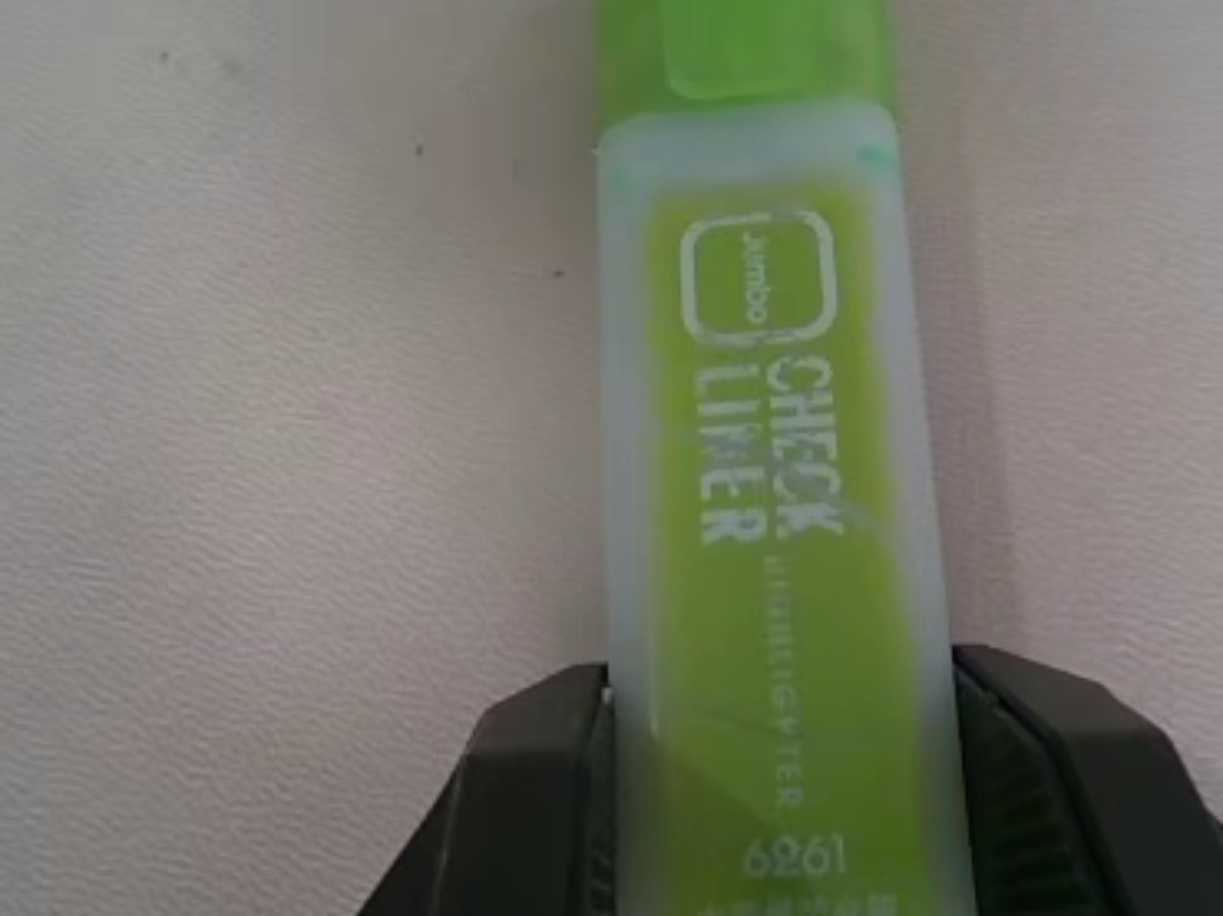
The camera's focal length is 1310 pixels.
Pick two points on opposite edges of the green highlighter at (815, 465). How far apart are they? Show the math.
Real span ≈ 2.3 cm
Endpoints: (609, 472), (930, 462)
Span in the image = √((930 − 609)² + (472 − 462)²) = 321 px
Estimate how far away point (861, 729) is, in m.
0.086
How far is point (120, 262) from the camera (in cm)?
12.7
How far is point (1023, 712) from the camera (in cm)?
7.9
